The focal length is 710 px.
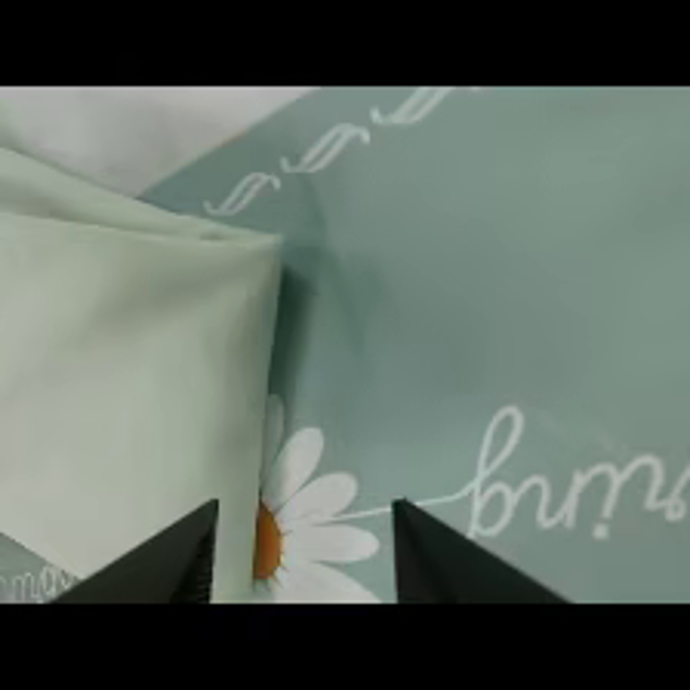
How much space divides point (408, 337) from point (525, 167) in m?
0.059

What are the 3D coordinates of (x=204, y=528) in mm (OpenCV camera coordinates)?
(-23, 35, 172)

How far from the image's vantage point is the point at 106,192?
0.279m

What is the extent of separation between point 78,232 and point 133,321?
1.66 inches

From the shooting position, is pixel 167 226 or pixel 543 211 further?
pixel 167 226

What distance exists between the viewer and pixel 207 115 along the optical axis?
24.7cm

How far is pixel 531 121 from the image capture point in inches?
7.40

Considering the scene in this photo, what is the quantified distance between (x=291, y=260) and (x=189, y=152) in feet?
0.190

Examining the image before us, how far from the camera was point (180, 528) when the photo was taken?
170 mm

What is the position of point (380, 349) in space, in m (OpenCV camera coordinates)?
(0.026, -0.011, 0.227)

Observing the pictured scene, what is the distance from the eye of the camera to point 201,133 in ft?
0.821

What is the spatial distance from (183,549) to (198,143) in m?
0.156

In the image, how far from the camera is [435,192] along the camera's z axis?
0.675ft

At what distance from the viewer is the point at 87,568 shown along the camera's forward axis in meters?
0.326

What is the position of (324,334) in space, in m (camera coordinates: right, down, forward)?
(0.009, -0.017, 0.237)

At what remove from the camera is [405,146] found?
208mm

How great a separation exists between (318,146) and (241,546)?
0.488ft

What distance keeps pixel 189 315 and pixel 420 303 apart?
87 mm

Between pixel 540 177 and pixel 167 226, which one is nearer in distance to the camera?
pixel 540 177

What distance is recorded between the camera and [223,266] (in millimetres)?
242
